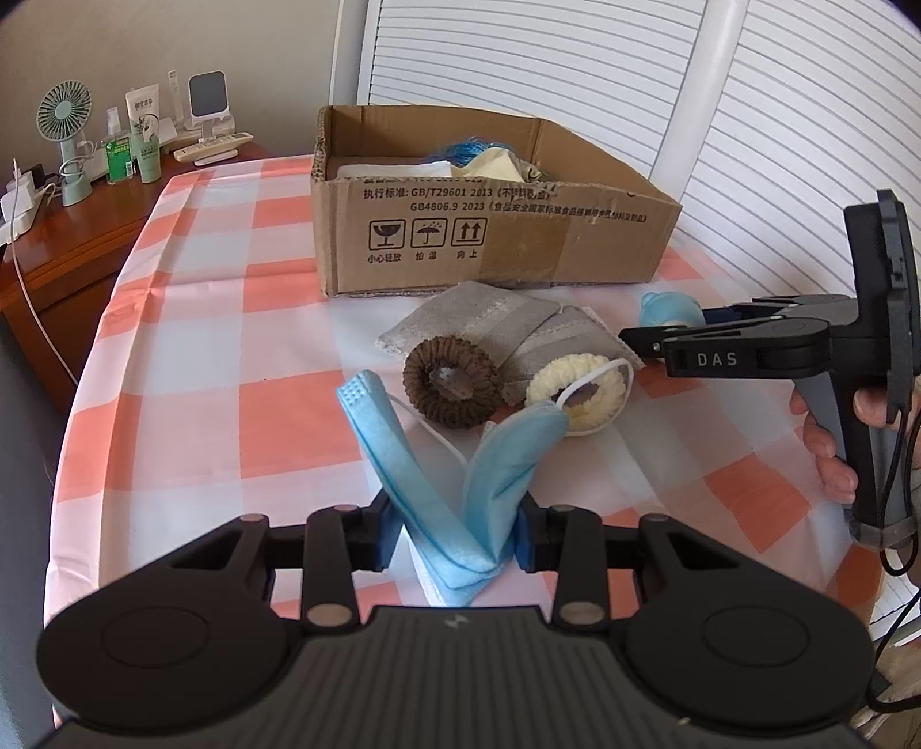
If the cardboard box seen at (599, 224) slid sideways at a constant speed, which way, left or right, would get it out of the photo sooner?
right
To focus on the brown scrunchie instead of the blue face mask, should a photographer set the lens nearer or farther?
farther
Would it be a mistake to say the blue face mask is farther from the camera than the brown scrunchie?
yes
